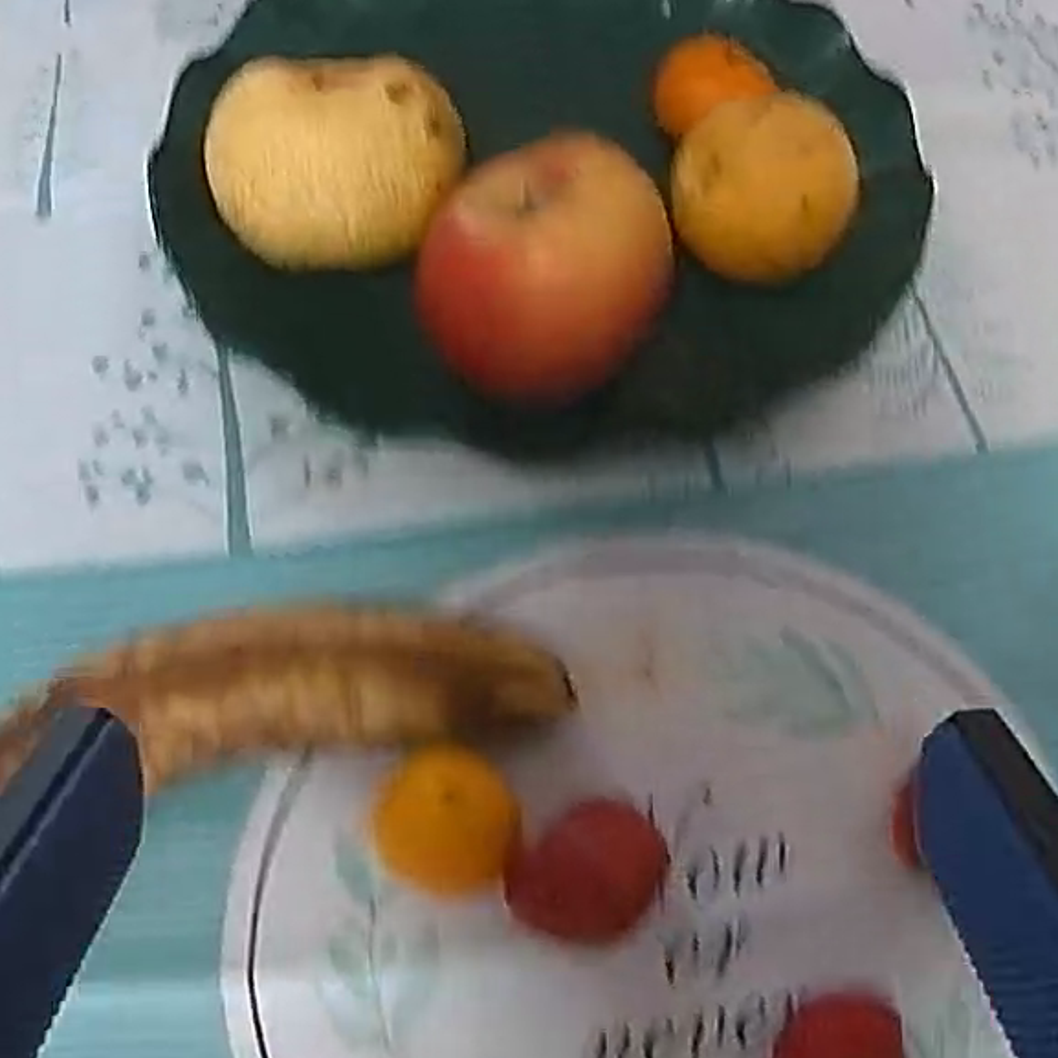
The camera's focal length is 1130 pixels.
<question>Is it false that the apple is smaller than the kumquat in real life? Format: JSON</question>
<answer>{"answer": "yes"}</answer>
<question>If a caption for this image read 'the yellow fruit at pixel (x=763, y=187) is on the right, the pear is on the left', would the caption contain an error? Format: JSON</question>
<answer>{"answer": "no"}</answer>
<question>In this photo, which edge of the yellow fruit at pixel (x=763, y=187) faces toward the pear: right or left? Format: JSON</question>
<answer>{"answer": "left"}</answer>
<question>If a horizontal line swept up the image from its bottom edge, which would it touch first, the brown banana or the yellow fruit at pixel (x=763, y=187)? Format: JSON</question>
<answer>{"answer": "the brown banana"}</answer>
<question>A robot computes the horizontal offset from the brown banana to the apple in image pixels, with x increasing rightward. Is that offset negative or positive? Format: JSON</question>
<answer>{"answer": "positive"}</answer>
<question>Would cropping away the right half of this picture keep the brown banana in view? Format: JSON</question>
<answer>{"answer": "yes"}</answer>
